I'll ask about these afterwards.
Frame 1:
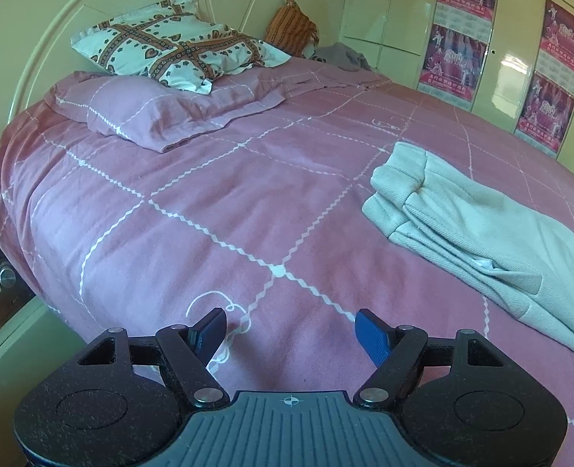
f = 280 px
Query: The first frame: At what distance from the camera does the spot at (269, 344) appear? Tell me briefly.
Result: Approximately 0.16 metres.
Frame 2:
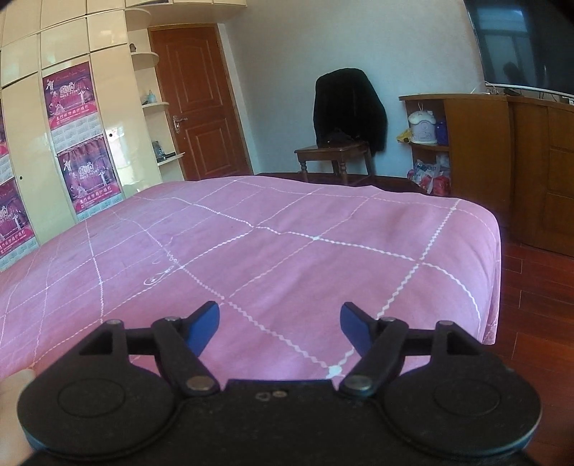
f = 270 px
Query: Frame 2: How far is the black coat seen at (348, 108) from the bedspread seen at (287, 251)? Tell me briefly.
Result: roughly 2.17 metres
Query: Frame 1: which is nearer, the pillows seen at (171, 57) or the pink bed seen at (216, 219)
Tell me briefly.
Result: The pink bed, I think.
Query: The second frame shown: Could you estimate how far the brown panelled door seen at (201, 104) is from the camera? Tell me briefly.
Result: The camera is 2.75 metres from the brown panelled door seen at (201, 104).
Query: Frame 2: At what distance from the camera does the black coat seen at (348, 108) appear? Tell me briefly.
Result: Approximately 2.08 metres.
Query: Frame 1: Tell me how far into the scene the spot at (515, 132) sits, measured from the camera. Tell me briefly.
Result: Roughly 1.51 metres from the viewpoint.
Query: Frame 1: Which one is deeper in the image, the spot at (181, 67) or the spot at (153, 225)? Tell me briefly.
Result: The spot at (181, 67).
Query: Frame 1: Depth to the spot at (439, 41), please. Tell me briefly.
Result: Approximately 1.47 metres.
